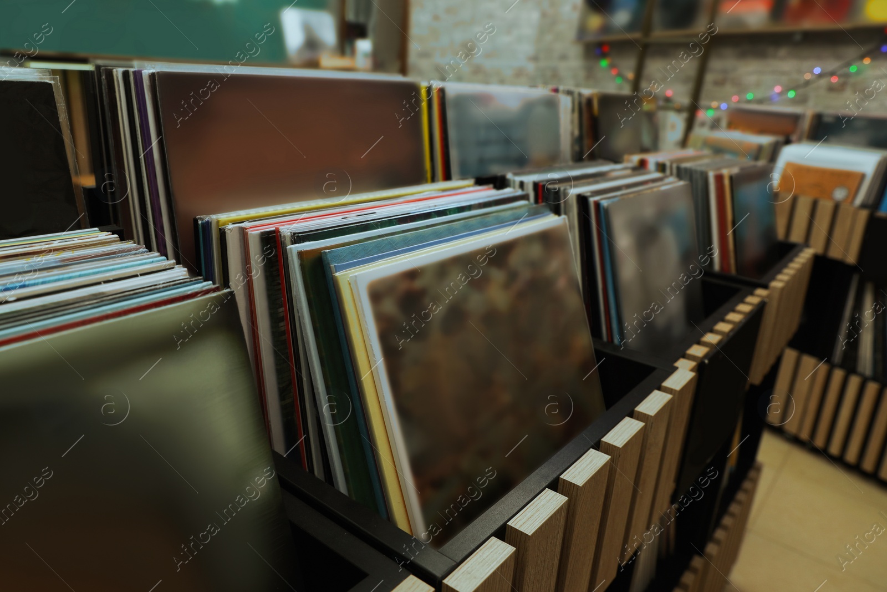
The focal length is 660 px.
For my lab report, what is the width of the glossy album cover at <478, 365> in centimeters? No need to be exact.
approx. 37 centimetres
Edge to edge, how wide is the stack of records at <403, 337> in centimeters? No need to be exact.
approx. 35 centimetres
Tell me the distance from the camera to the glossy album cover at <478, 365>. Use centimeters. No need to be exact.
approx. 75 centimetres
